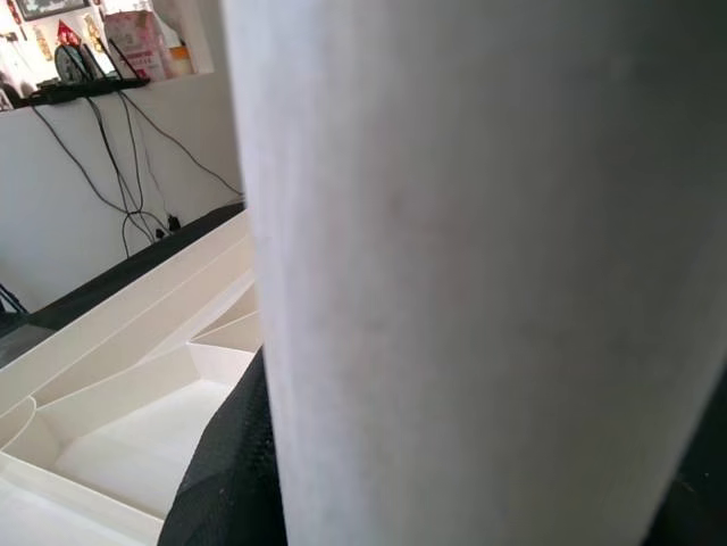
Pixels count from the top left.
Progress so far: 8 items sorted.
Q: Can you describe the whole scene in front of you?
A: A pale grey, rounded object is very close to the camera and blocks much of the view. To its left is a cream-coloured tray with divided compartments, with some black material beside it. Behind that, dark cables hang down a pale wall from a ledge holding various items.
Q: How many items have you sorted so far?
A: I have sorted 8 items so far.
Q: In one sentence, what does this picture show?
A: A blurry, pale grey object fills much of the view, with an empty-looking cream divided tray and a wall with hanging cables visible to its left.
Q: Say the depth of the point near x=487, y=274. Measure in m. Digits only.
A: 0.047
